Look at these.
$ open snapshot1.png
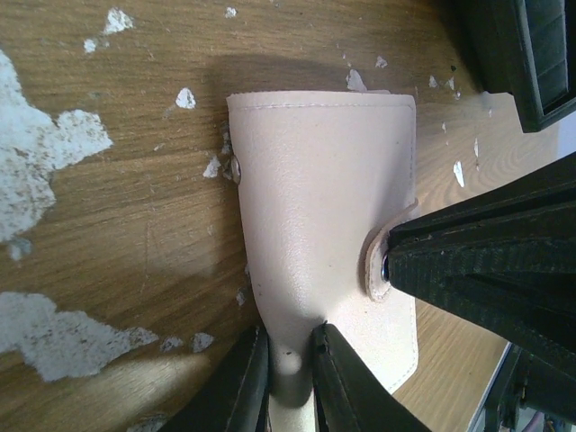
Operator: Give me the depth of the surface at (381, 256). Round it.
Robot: Approx. 0.11 m
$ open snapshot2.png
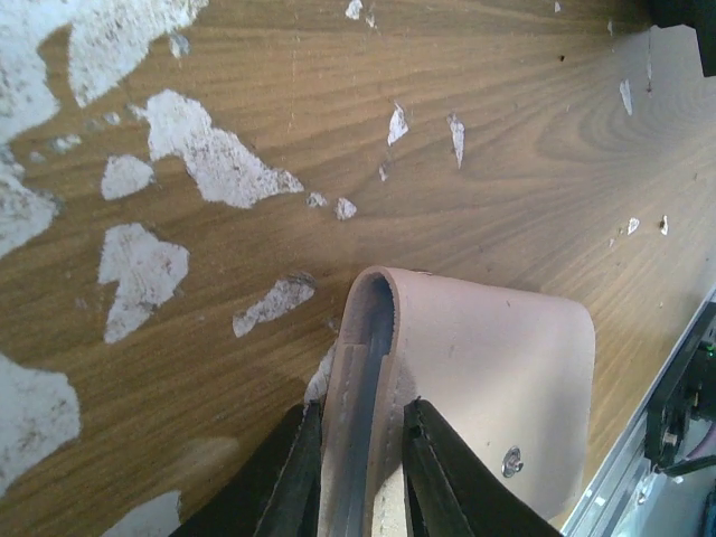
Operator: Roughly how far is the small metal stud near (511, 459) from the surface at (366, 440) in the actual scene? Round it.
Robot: Approx. 0.05 m
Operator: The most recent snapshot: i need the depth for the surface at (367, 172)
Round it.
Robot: Approx. 0.10 m
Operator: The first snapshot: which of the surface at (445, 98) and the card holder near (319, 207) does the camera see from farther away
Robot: The surface at (445, 98)
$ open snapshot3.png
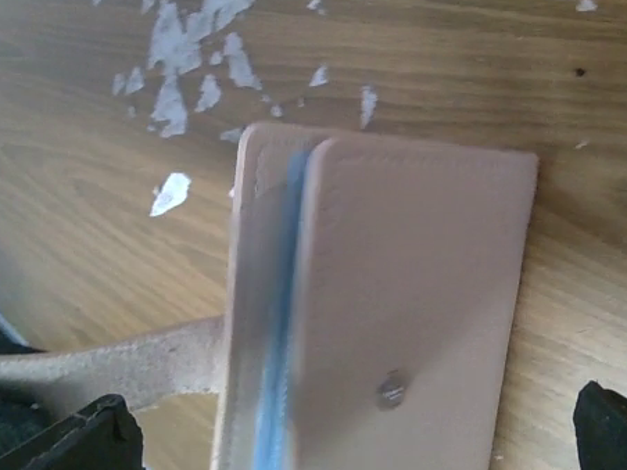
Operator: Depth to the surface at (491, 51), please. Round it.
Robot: Approx. 0.15 m
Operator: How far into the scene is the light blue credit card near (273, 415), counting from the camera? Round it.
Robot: Approx. 0.11 m
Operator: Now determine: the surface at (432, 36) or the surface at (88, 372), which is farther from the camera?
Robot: The surface at (432, 36)
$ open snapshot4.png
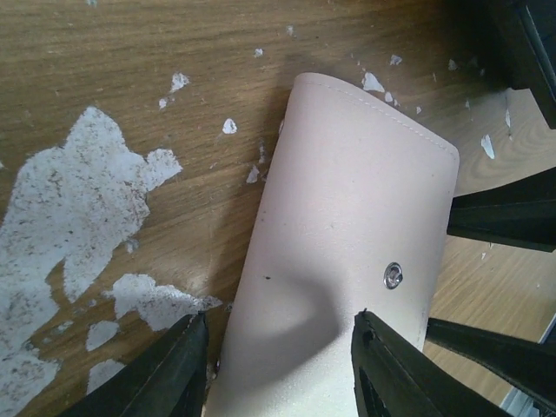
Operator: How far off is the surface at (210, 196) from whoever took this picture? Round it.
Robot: Approx. 0.10 m
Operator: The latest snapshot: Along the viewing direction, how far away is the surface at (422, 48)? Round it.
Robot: Approx. 0.15 m
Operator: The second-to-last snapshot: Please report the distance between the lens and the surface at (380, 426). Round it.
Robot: Approx. 0.12 m
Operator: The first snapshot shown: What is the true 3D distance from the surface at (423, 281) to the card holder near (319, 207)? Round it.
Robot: Approx. 0.04 m
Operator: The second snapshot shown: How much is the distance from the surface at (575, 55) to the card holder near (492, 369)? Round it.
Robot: Approx. 0.12 m
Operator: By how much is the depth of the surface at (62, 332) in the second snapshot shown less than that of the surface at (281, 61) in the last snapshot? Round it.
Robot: 0.04 m
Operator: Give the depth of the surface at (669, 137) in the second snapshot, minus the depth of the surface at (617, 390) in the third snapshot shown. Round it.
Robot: 0.13 m
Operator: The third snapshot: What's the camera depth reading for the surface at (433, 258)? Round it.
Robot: Approx. 0.12 m
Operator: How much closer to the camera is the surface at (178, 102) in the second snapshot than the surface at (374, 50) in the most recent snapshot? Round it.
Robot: 0.06 m
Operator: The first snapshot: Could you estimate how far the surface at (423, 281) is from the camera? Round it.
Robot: Approx. 0.10 m
